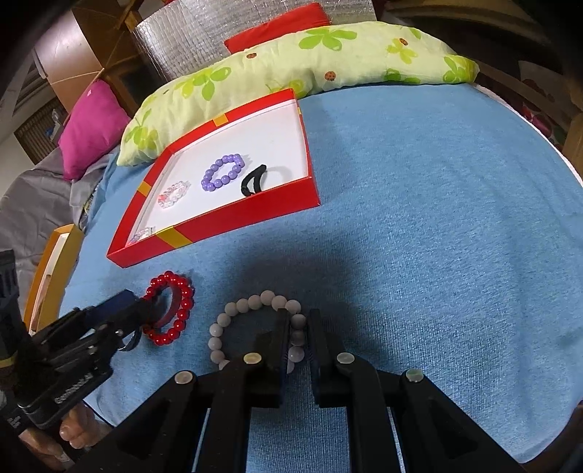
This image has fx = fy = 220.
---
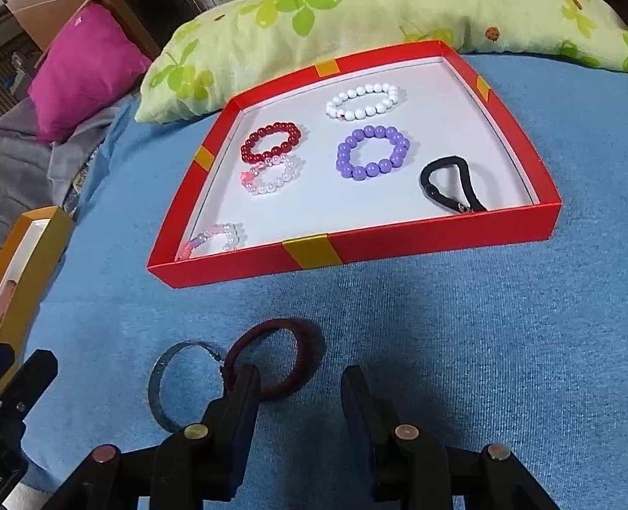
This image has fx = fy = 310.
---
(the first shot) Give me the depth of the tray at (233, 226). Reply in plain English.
In camera coordinates, the tray at (233, 226) has a depth of 18.4 cm.

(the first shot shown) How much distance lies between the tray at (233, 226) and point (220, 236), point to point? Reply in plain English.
The tray at (233, 226) and point (220, 236) are 1.8 cm apart.

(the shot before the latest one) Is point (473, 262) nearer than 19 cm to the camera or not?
yes

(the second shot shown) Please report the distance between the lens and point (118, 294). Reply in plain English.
The camera sees point (118, 294) at a depth of 25.6 cm.

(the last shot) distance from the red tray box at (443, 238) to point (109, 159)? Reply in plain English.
The estimated distance from point (109, 159) to the red tray box at (443, 238) is 64.9 cm.

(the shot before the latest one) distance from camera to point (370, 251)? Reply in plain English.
The camera is separated from point (370, 251) by 13.9 cm.

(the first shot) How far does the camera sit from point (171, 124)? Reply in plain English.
From where the picture was taken, point (171, 124) is about 34.0 cm away.

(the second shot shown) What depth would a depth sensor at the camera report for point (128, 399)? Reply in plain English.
By my estimate, point (128, 399) is 18.4 cm from the camera.

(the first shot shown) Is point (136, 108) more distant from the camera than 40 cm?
yes

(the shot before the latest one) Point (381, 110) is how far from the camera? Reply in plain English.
Along the camera's viewing axis, point (381, 110) is 23.5 cm out.

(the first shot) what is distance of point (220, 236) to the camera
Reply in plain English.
The photo places point (220, 236) at a depth of 19.1 cm.

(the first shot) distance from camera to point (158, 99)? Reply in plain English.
Point (158, 99) is at a depth of 34.8 cm.

